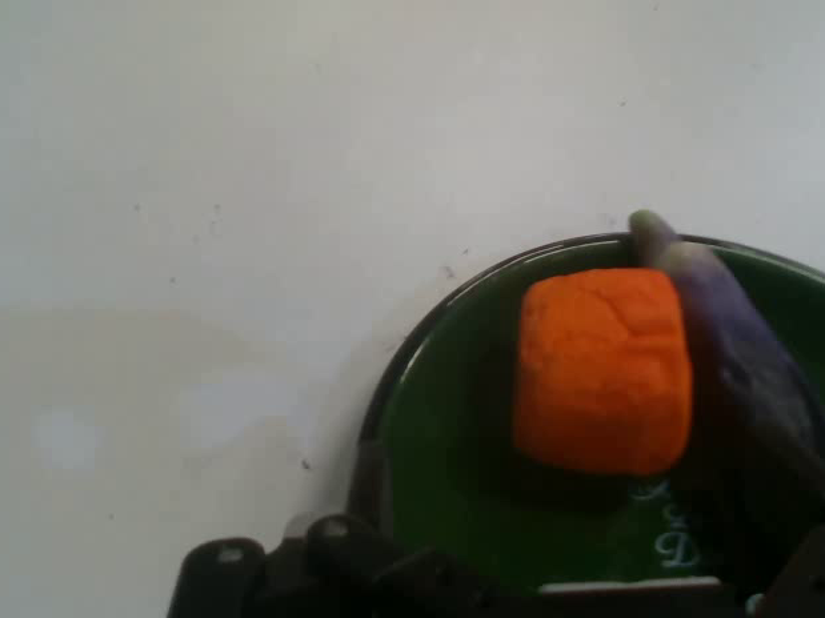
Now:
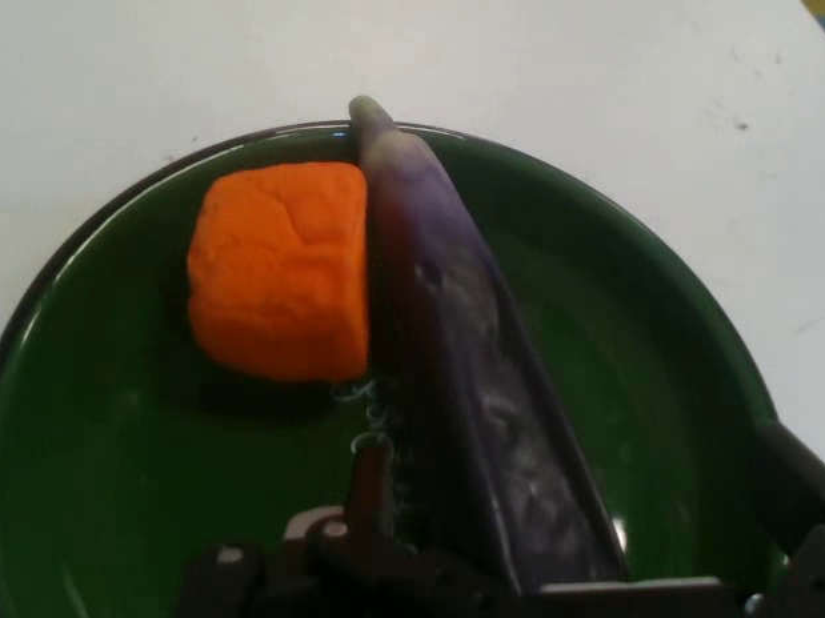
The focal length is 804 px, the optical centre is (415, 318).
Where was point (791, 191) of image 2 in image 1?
out of view
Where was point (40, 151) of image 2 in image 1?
[339, 263]
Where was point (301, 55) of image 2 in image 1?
[544, 174]
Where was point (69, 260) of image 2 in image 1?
[408, 355]
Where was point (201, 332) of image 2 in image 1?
[533, 419]
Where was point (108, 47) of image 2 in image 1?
[381, 173]
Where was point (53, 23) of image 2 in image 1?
[333, 154]
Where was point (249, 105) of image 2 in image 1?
[507, 219]
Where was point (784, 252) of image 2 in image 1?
out of view
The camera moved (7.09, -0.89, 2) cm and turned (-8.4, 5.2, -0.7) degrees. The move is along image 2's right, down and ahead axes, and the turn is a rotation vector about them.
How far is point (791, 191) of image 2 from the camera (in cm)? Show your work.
Same point in image 1: out of view, so can't triangulate
Depth by eye ≈ 34.5 cm
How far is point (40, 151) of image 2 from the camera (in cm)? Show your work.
Same point in image 1: (339, 263)
Lens distortion: small
With the camera's turn undone = (339, 263) rotated by (8.4, -5.2, 0.7) degrees = (263, 139)
Shift in x = 263 − 40 = 223 px
Pixels from centre = 263 − 415 = -152 px
Depth = (focal length × move right − pixels from centre × move ahead) / shift = (804 × 7.09 − (-152) × 2) / 223 = (5700.36 − (-304)) / 223 = 6004.36 / 223 = 26.9 cm
